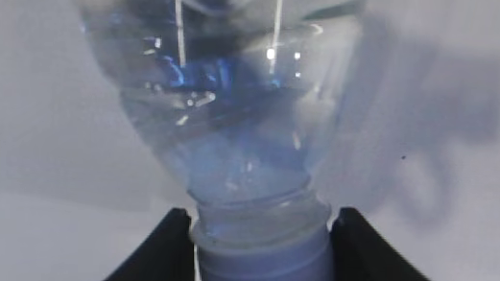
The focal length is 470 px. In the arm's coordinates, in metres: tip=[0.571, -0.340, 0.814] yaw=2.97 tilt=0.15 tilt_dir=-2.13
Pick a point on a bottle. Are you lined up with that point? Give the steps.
Bottle: at (222, 29)
Where the gripper would land: (259, 222)
Gap right in the image: about -0.008 m
Gap up in the image: about 0.047 m
Image right, in the arm's axes = (cos(yaw), sin(yaw)) = (cos(2.97), sin(2.97)) = (-0.985, 0.171)
Image up, in the arm's axes = (-sin(yaw), cos(yaw)) = (-0.171, -0.985)
Move = gap right * image right + gap up * image up = -0.008 * (-0.985, 0.171) + 0.047 * (-0.171, -0.985) = (0.000, -0.048) m
Target = tip + move = (0.571, -0.340) + (0.000, -0.048) = (0.571, -0.388) m
Length of the move = sqrt(0.000^2 + (-0.048)^2) = 0.048 m
Lined up (within 0.02 m)? 0.048 >= 0.02, so no
